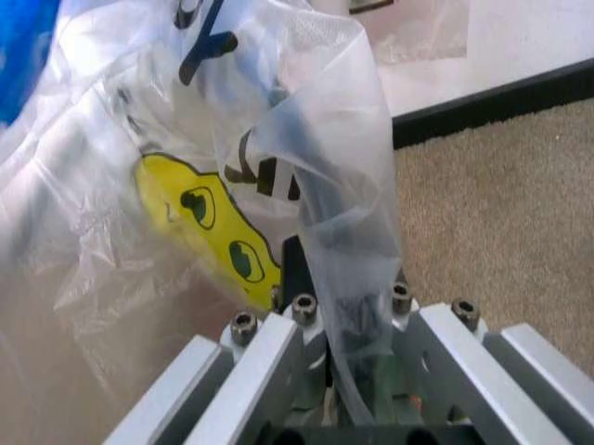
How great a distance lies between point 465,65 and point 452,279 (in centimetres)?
22.1

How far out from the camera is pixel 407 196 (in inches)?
18.19

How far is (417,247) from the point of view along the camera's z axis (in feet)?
1.393

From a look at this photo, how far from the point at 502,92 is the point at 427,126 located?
10.6cm

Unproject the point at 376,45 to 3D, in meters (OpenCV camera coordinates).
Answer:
(0.072, -0.115, 0.255)

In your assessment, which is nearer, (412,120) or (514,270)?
(514,270)

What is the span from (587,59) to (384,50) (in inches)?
14.36

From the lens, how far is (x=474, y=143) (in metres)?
0.461

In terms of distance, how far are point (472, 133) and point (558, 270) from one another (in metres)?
0.191

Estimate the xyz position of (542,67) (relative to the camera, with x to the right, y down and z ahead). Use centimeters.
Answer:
(34.9, -16.5, 41.2)

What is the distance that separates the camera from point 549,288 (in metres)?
0.346

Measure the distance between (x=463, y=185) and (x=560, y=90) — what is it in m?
0.170

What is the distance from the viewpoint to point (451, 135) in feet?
1.564

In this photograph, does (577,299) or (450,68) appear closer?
(577,299)

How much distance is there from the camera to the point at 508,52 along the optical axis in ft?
1.301

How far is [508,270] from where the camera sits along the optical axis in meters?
0.369

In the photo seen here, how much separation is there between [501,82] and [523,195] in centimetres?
12.6

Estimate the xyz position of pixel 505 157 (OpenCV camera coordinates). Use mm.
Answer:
(315, -75, 438)

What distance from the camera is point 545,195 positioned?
395 mm

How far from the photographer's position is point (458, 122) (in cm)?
46.5

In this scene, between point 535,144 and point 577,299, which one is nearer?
point 577,299
